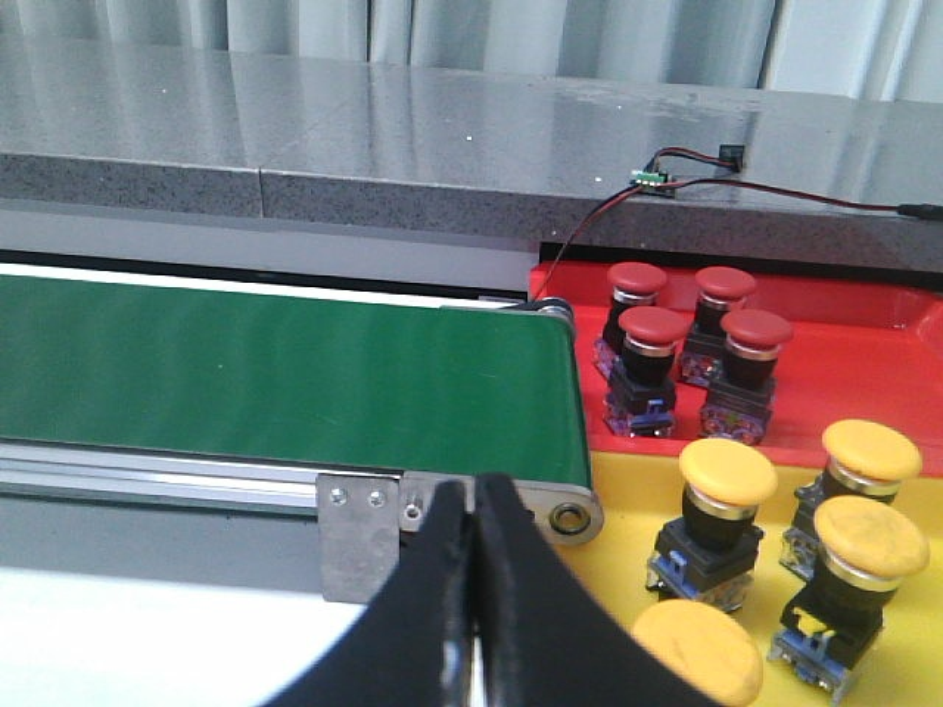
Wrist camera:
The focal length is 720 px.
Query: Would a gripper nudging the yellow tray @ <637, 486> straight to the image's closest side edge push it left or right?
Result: Right.
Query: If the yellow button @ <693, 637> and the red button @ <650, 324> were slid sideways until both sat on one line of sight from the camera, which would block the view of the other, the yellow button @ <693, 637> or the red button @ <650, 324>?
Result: The yellow button.
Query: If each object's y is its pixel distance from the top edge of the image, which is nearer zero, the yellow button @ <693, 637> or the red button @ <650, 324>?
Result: The red button.
